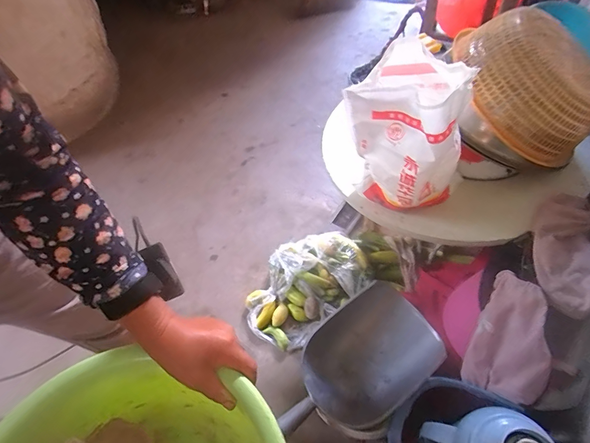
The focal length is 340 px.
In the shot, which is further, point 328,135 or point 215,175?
point 215,175

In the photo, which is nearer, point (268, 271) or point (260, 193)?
point (268, 271)

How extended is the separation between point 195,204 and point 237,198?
0.527 feet

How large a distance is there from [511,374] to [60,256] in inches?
26.06

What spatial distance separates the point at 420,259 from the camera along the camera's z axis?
998 millimetres

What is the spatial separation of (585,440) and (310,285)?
0.648m

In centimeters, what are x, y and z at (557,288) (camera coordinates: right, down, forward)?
(45.1, 11.5, 56.4)

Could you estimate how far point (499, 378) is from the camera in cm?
56.1

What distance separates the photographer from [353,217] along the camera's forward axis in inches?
46.37

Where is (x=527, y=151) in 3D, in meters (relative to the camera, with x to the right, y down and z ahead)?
(0.444, -0.133, 0.631)

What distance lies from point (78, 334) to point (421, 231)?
656 mm

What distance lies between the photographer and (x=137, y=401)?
1.513 ft

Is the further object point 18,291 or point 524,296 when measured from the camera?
point 524,296

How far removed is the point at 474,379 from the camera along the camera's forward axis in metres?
0.580

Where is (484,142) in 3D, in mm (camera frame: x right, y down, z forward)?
(369, -154, 648)

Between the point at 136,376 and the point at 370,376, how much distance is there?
1.504 ft

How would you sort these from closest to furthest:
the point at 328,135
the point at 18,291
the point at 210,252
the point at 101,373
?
the point at 101,373, the point at 18,291, the point at 328,135, the point at 210,252

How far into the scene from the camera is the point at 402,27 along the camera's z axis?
5.182 feet

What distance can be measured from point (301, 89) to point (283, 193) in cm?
78.6

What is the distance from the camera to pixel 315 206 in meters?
1.257

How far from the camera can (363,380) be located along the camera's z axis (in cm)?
70.4

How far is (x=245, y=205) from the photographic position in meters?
1.311

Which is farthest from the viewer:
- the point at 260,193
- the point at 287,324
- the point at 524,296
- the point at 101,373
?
the point at 260,193
